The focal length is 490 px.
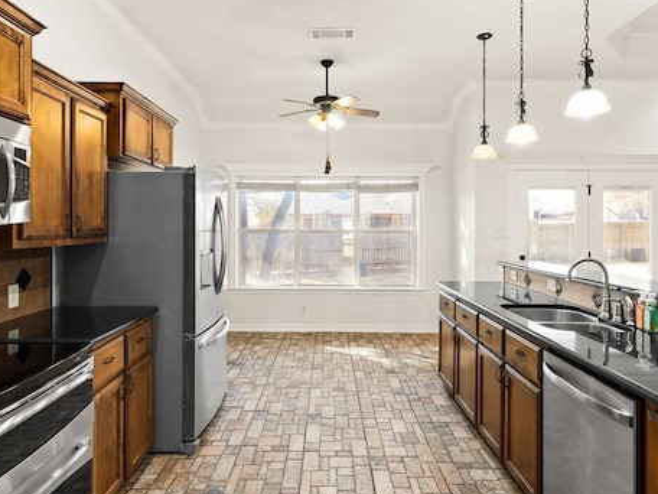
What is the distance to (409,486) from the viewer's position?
2728 millimetres

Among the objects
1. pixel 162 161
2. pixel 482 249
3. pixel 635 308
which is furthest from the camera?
pixel 482 249

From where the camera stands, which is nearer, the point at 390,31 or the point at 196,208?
the point at 196,208

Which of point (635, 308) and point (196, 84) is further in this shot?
point (196, 84)

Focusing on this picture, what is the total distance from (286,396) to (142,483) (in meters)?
1.62

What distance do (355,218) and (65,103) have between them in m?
4.80

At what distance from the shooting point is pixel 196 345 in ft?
10.3

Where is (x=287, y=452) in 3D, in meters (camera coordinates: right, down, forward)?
(-0.27, 1.32, 3.14)

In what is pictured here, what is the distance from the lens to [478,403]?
3.26m

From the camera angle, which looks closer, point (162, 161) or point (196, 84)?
point (162, 161)

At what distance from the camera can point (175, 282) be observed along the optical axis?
121 inches

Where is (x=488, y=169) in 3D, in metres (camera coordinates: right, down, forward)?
(1.84, -0.89, 5.67)

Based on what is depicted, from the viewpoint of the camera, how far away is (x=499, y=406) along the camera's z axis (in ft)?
9.28

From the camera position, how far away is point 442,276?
6875 millimetres

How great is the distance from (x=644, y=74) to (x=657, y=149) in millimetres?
869

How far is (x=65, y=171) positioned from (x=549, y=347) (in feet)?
8.36

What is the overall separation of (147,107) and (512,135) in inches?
107

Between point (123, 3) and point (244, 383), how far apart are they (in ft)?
10.8

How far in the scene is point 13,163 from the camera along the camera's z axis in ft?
6.40

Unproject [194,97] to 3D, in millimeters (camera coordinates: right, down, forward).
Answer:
(-1699, -1879, 6125)

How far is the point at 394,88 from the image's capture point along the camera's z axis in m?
5.81

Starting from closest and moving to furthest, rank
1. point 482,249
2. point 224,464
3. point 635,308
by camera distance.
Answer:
1. point 635,308
2. point 224,464
3. point 482,249

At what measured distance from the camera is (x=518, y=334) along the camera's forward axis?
2536 mm
